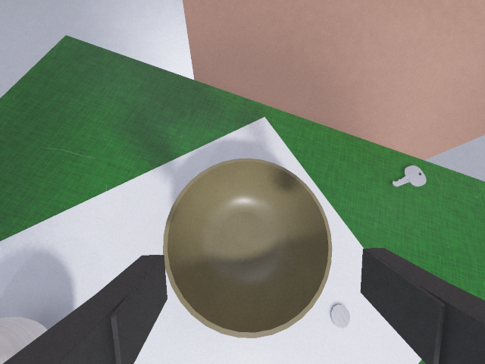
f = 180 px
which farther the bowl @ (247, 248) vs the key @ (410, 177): The key.
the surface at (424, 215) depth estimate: 0.218 metres.
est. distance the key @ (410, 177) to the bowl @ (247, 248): 0.222 metres.
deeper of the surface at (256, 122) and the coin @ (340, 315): The surface at (256, 122).
